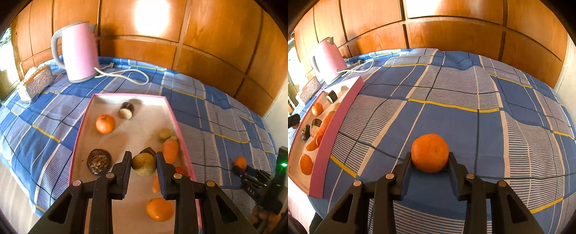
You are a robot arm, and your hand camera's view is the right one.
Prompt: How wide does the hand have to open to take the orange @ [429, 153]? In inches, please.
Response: 1.5 inches.

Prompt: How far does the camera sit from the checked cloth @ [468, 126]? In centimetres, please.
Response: 15.4 centimetres.

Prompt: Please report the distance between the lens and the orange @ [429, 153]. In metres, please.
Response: 0.102 metres.

